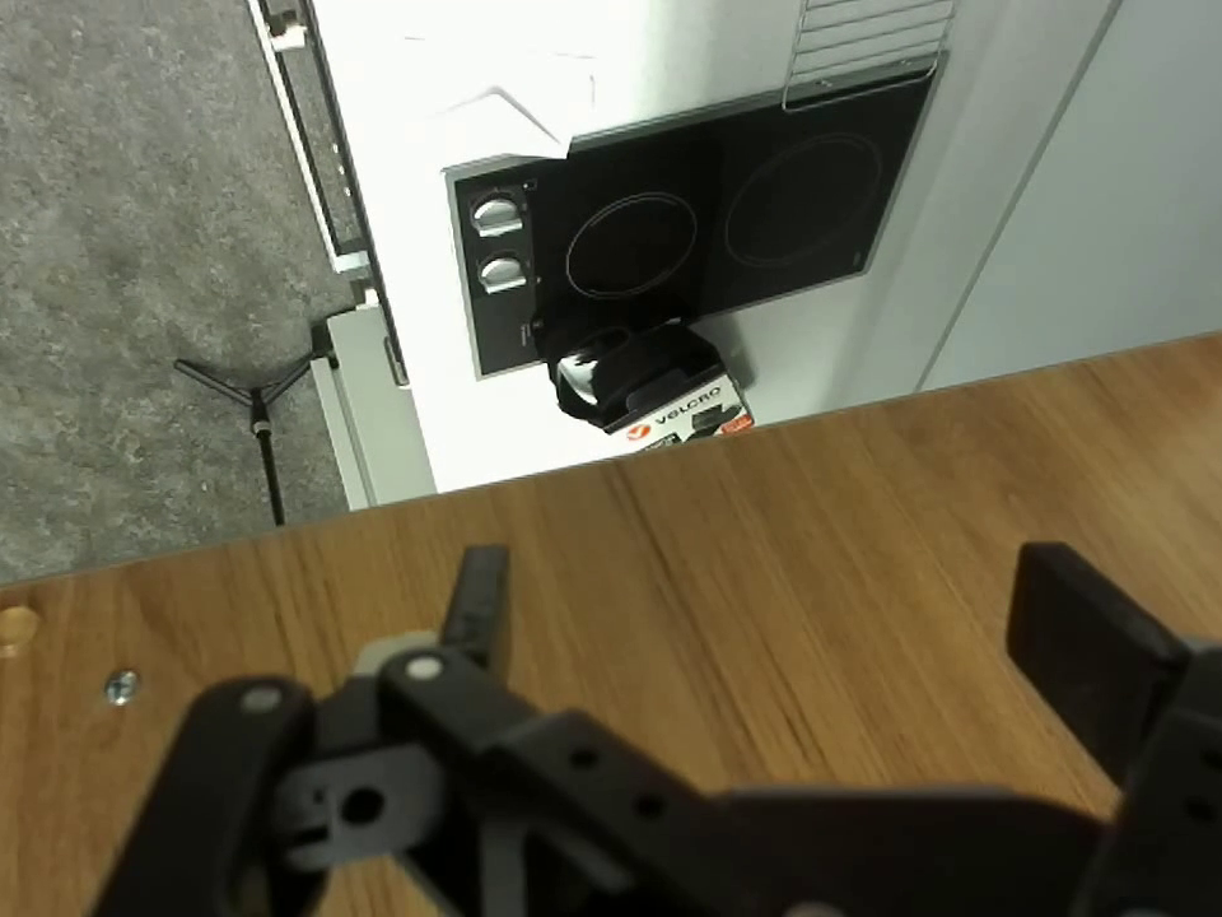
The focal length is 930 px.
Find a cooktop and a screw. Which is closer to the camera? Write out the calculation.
Cooktop: at (705, 212), depth ≈ 94.0 cm
Screw: at (124, 683), depth ≈ 23.4 cm
Depths: 23.4 < 94.0
Closer to the camera: screw
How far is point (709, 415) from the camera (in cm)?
109.4
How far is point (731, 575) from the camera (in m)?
0.280
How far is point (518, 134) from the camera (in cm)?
79.7
